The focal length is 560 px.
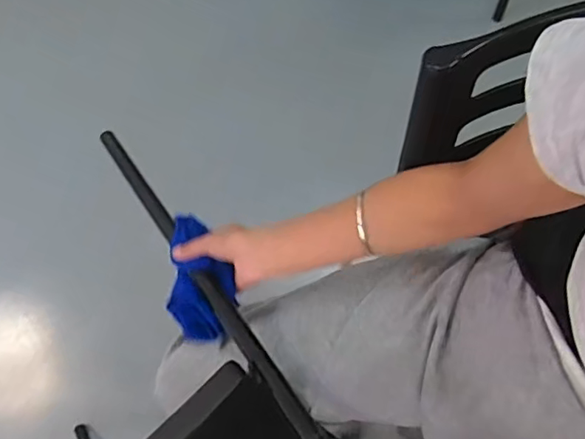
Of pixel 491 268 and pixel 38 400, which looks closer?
pixel 491 268

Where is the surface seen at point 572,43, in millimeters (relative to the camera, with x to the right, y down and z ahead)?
(129, -81, 258)

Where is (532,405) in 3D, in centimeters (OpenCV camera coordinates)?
(19.5, 15.1, 45.5)

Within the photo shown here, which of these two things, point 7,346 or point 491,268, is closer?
point 491,268

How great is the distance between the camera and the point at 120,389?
1113mm

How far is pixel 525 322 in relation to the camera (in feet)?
1.567

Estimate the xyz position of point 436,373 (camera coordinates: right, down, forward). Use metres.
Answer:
(0.141, 0.151, 0.549)

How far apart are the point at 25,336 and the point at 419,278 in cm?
89.3

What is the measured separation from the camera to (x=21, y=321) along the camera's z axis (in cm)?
119.0

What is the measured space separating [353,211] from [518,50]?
0.195 meters

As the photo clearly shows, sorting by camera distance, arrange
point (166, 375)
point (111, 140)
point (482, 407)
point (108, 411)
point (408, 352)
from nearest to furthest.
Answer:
1. point (482, 407)
2. point (408, 352)
3. point (166, 375)
4. point (111, 140)
5. point (108, 411)

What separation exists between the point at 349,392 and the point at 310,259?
6.15 inches

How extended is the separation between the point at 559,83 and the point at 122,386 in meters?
1.042

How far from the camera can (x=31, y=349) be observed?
114.8 centimetres

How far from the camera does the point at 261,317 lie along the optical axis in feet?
2.235

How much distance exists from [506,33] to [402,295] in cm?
27.2

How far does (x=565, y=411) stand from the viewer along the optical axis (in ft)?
1.434

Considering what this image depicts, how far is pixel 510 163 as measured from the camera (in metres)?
0.373

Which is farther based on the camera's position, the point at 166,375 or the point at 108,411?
the point at 108,411

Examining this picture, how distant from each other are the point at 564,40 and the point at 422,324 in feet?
1.149

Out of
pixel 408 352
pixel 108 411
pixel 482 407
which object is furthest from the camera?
pixel 108 411

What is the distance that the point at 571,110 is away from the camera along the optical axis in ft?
0.822

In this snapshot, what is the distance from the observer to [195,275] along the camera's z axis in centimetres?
63.9
